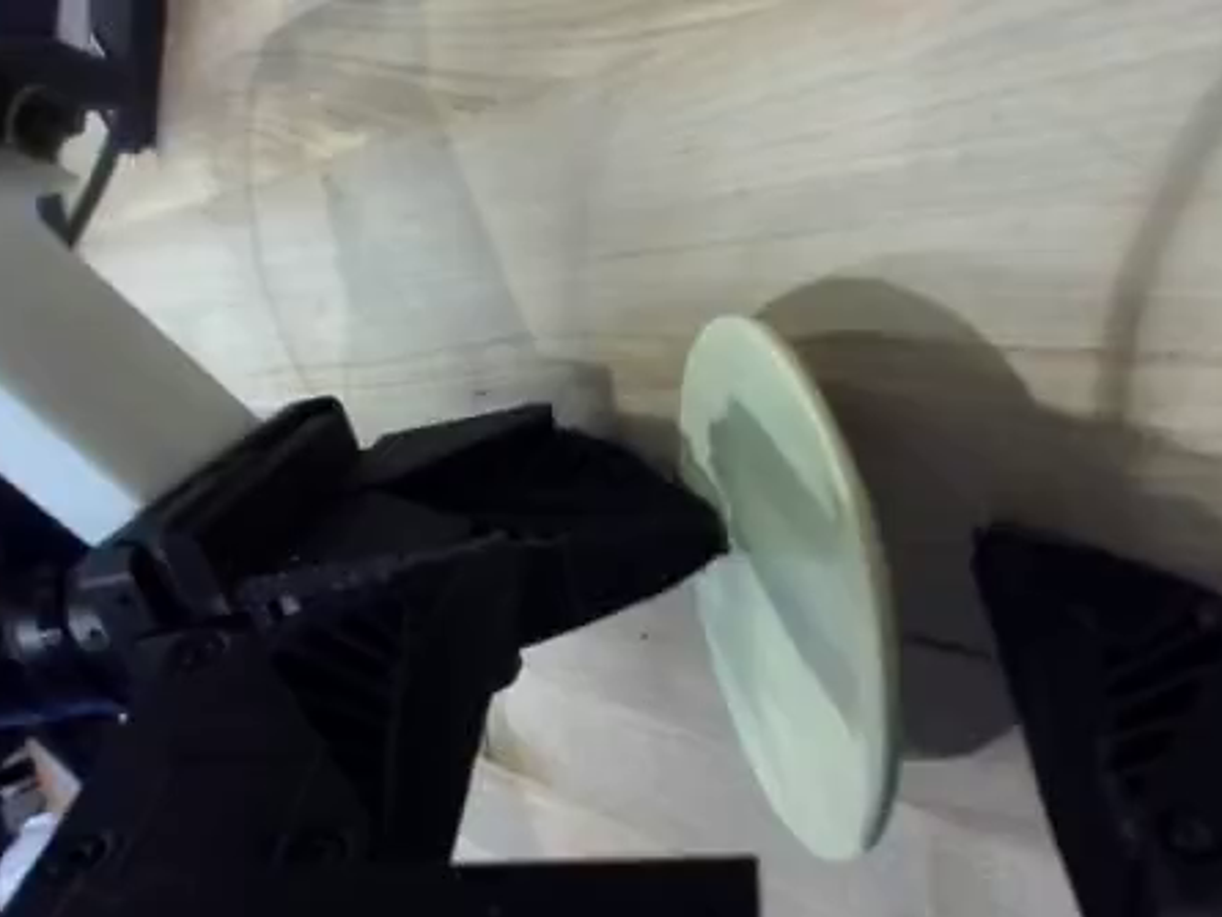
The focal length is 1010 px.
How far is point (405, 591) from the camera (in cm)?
16.7
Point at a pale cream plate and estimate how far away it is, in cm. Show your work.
Location: (792, 594)
Endpoints: (747, 320), (837, 858)
Size in the image = √((837 − 747)² + (858 − 320)²) = 545 px
Real size ≈ 10.7 cm
Distance from the camera = focal length × real size / size in the image = 1010 × 10.7 / 545 = 19.8 cm
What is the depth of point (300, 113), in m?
0.353
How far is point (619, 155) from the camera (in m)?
0.249
